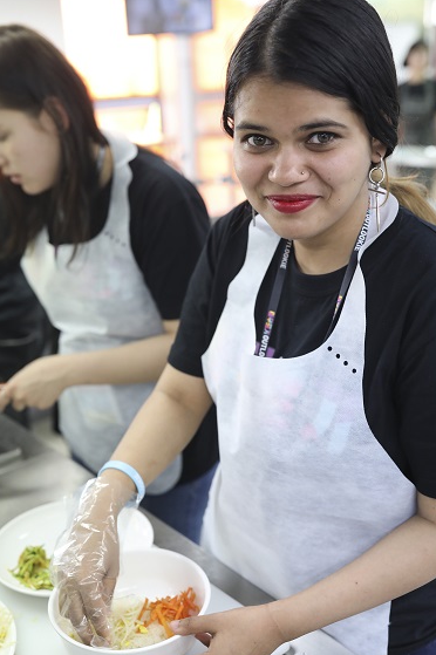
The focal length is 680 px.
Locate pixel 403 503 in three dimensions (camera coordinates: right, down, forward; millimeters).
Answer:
(253, 239, 926)

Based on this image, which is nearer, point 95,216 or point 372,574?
point 372,574

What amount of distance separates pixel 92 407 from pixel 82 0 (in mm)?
5288

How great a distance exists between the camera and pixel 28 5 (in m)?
5.93

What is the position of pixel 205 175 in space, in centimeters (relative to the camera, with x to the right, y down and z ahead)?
(-12, -149, 673)

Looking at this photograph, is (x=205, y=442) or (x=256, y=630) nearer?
(x=256, y=630)

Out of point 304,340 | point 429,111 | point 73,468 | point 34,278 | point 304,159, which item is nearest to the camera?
point 304,159

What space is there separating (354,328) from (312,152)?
0.24m

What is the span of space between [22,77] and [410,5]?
5389mm

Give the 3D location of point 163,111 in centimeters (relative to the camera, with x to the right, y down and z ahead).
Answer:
(-51, -202, 645)

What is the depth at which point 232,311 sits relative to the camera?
3.63 ft

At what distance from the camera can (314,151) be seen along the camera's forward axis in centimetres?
83

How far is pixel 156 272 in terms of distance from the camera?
4.87 feet

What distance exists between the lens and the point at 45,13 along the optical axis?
239 inches

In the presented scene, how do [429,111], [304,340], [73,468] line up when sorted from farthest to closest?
[429,111] → [73,468] → [304,340]

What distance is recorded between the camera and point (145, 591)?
1.04 meters

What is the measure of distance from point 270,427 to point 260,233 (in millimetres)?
322

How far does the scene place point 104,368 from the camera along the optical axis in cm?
152

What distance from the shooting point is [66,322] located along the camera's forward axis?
5.59 feet

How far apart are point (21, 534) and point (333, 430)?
0.60 m

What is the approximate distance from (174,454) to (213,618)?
1.32ft

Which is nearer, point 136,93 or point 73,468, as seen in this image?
point 73,468

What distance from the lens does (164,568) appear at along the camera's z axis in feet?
3.42
